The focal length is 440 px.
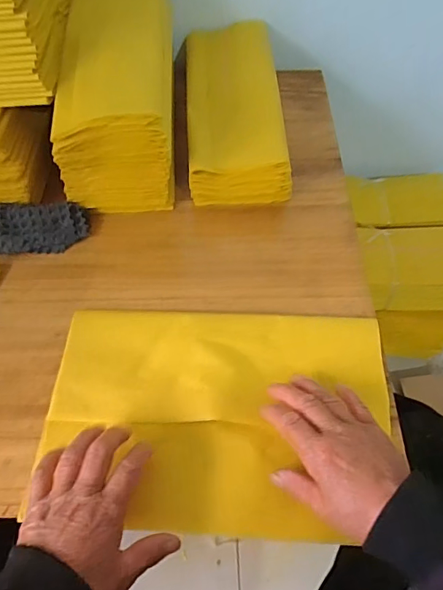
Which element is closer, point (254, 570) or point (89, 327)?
point (89, 327)

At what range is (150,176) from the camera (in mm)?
518

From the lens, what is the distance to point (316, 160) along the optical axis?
592mm

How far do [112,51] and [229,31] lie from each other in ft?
0.772

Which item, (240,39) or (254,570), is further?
(254,570)

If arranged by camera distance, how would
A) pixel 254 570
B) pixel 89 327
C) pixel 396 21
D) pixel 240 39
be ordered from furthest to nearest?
pixel 396 21, pixel 254 570, pixel 240 39, pixel 89 327

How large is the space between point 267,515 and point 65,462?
0.557 ft

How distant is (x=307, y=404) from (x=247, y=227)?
248mm

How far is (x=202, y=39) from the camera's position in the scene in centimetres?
65.9

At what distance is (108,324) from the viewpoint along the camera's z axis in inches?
18.05

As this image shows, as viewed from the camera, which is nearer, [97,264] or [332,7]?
[97,264]

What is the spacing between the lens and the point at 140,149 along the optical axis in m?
0.475

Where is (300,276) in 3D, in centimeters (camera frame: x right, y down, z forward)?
(8.9, -2.1, 50.1)

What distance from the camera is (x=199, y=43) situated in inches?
25.74

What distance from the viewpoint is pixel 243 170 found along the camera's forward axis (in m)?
0.525

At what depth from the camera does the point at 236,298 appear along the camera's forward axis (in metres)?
0.491

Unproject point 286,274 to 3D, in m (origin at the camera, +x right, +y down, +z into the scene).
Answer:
(0.074, -0.023, 0.504)

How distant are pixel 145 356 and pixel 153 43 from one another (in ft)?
1.148

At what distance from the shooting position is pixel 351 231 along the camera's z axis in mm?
521

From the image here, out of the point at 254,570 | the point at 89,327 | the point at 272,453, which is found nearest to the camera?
the point at 272,453

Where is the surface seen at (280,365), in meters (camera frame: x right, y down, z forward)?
(0.058, 0.069, 0.437)

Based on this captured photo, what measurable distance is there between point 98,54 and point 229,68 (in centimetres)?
19.3

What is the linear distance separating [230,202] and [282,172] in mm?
74
